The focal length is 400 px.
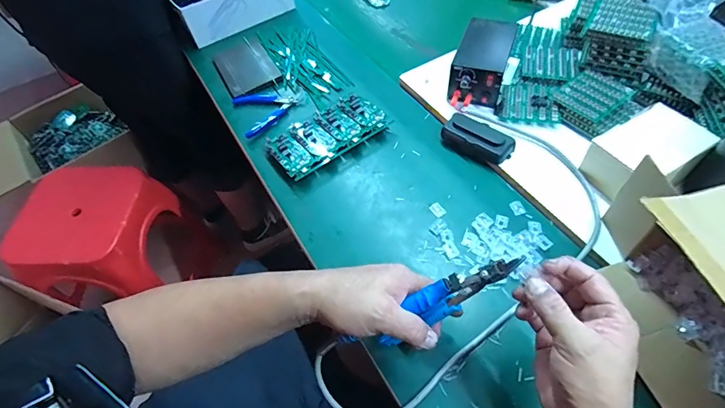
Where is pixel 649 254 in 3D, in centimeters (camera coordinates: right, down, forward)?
(33.2, 5.9, 47.8)

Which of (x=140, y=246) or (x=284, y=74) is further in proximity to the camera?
(x=140, y=246)

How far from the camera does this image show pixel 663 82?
61.1 cm

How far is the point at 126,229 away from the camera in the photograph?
37.14 inches

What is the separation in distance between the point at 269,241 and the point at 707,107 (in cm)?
116.0

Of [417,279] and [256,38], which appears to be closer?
[417,279]

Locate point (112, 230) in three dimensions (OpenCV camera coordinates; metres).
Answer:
(-0.607, 0.063, 0.969)

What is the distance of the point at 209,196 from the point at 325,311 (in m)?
1.12

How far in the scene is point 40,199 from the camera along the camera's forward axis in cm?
100.0

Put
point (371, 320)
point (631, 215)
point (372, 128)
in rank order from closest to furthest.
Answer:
point (371, 320)
point (631, 215)
point (372, 128)

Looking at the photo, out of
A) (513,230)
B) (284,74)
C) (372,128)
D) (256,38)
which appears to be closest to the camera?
(513,230)

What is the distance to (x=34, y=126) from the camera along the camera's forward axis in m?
1.28

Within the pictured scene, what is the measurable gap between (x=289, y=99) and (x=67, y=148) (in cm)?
91.1

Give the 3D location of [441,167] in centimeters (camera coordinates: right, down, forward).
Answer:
(12.1, -5.6, 61.9)

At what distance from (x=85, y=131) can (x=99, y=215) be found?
0.50 metres

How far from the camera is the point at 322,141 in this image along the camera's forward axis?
25.65 inches

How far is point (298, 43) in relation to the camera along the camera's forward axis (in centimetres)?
82.9

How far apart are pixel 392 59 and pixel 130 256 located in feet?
2.45

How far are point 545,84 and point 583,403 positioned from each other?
52.5 centimetres

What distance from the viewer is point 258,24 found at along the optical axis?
0.89m

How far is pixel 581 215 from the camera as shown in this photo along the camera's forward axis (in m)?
0.54

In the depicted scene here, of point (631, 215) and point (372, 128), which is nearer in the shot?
point (631, 215)

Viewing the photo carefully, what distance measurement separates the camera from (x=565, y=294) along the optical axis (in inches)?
14.94
